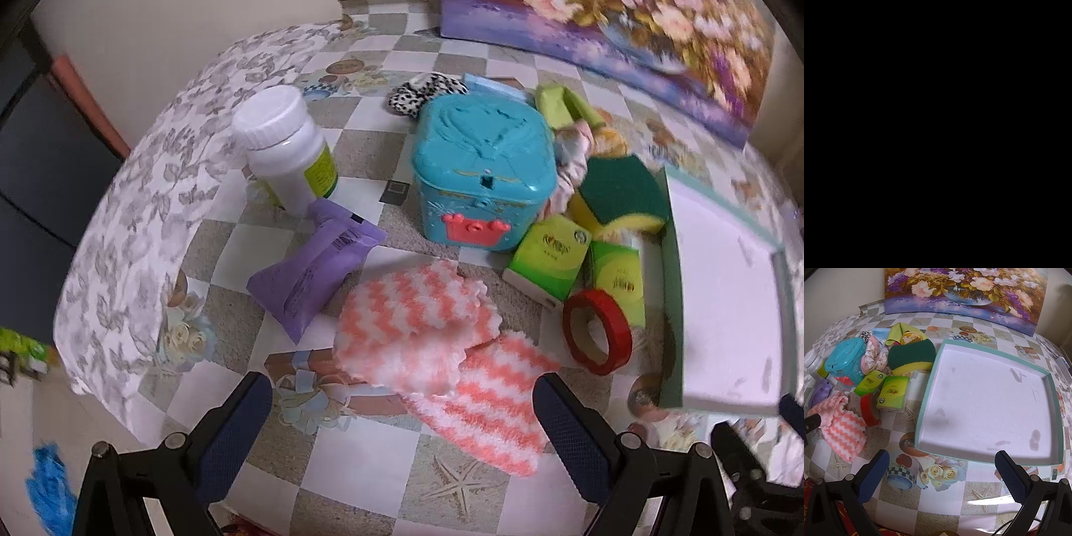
**Checking: how far is the teal box seen at 846,361 from the sponge seen at 911,357? No need to be exact. Tell me briefly.**
Roughly 127 mm in a straight line.

**Of the surface at 1030,503 and the teal box seen at 846,361, which is a longer way from the camera? Tell me briefly.**
The teal box seen at 846,361, by depth.

**Depth of the surface at 1007,472 from the viewer? No need to be exact. Tell me briefly.**
74 mm from the camera.

